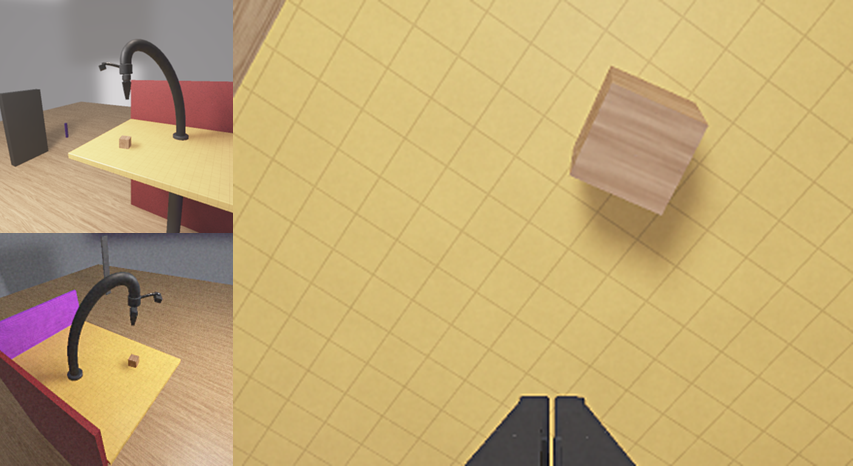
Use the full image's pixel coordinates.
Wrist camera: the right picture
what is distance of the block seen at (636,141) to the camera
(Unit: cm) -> 35.1 cm
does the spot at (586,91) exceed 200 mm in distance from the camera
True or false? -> true
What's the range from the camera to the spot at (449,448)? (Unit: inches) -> 19.7 in
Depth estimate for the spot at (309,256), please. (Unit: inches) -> 17.8 in
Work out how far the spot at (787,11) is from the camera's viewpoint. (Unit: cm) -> 37.0 cm
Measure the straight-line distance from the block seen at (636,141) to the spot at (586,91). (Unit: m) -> 0.060 m
